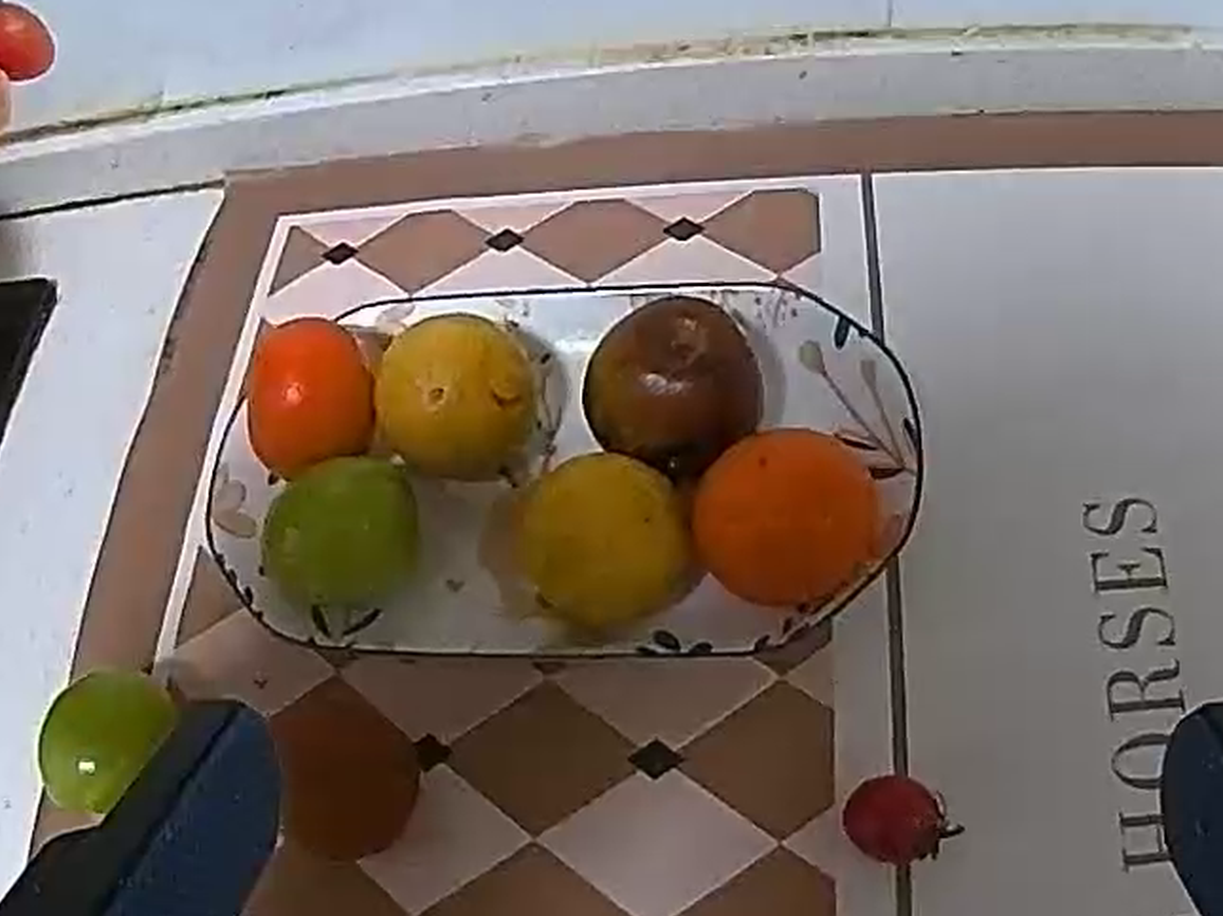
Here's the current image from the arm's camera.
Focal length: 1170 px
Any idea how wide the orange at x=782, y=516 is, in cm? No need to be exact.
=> 6 cm
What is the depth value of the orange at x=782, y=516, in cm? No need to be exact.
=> 38 cm
